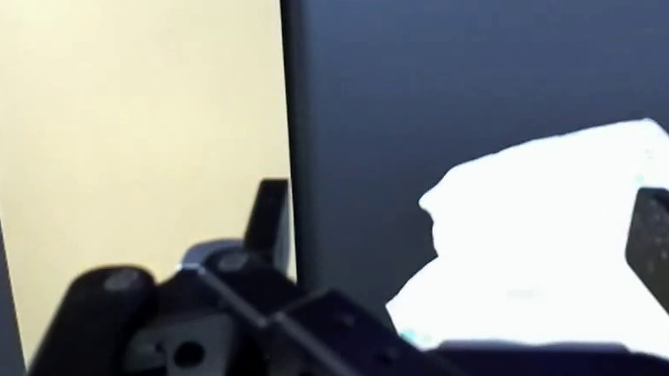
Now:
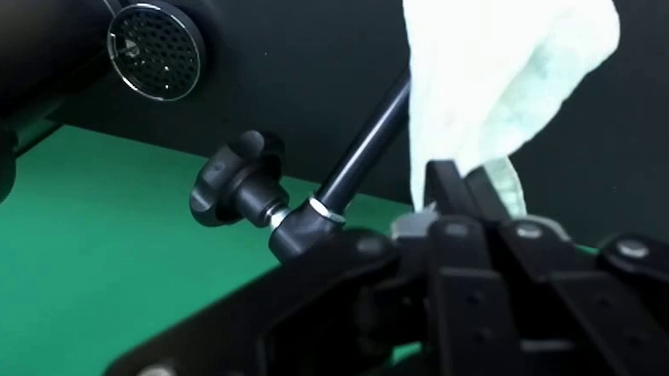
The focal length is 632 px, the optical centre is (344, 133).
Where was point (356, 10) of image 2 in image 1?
out of view
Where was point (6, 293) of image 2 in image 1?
out of view
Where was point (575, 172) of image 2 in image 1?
out of view
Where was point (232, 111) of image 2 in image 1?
out of view
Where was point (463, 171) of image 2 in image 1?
moved
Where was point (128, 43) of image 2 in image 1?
out of view
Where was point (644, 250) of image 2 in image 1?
on the gripper
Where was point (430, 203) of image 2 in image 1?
on the gripper
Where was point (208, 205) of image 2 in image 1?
out of view
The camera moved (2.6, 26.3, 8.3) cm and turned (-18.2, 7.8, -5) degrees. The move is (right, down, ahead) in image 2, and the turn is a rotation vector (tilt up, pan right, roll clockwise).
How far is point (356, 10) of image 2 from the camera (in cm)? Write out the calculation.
Same point in image 1: out of view, so can't triangulate
Depth by eye ≈ 52.3 cm
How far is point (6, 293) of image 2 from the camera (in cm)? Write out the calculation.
Same point in image 1: out of view, so can't triangulate
Depth by eye ≈ 54.1 cm
